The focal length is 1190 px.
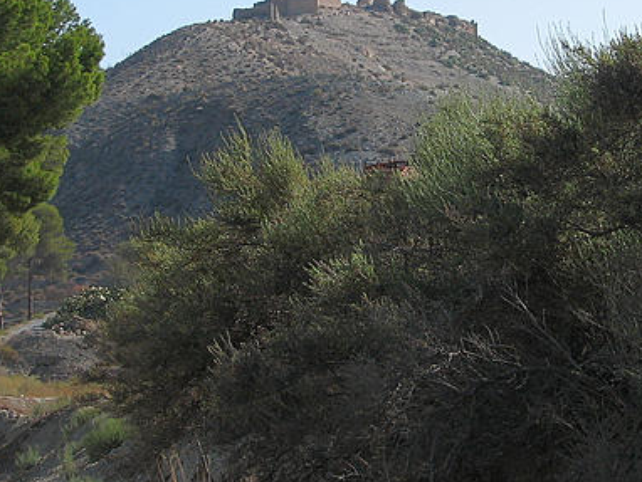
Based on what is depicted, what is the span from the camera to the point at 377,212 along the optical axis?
30.2ft

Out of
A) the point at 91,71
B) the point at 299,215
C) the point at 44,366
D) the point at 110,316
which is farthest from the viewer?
the point at 44,366

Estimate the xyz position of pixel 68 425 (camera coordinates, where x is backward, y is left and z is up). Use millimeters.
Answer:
(-23220, 4838, -3530)

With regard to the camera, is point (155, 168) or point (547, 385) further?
point (155, 168)

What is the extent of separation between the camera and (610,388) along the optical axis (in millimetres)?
6388

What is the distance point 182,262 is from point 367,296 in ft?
14.0

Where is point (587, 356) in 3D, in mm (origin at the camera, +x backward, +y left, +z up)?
(-6785, -1515, -658)

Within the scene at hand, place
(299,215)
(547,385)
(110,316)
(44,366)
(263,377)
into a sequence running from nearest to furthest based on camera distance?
(547,385)
(263,377)
(299,215)
(110,316)
(44,366)

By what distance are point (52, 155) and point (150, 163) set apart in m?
50.6

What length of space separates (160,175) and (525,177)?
68.0 metres

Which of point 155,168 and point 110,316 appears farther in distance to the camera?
point 155,168

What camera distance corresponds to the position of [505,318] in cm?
707

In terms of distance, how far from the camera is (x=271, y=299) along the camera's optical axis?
10028 millimetres

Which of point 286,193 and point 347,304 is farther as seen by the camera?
point 286,193

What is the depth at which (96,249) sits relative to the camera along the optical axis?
70506mm

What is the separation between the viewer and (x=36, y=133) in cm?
2428

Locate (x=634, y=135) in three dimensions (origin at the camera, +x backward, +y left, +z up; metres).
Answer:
(-8.02, -2.13, 0.72)

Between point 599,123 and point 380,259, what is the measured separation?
174cm

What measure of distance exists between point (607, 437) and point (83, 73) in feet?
64.3

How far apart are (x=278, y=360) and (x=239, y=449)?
0.63 metres

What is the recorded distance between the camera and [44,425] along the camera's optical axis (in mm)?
25264

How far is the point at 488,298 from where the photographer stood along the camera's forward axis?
7.26 m

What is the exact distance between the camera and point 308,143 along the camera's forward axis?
66548mm
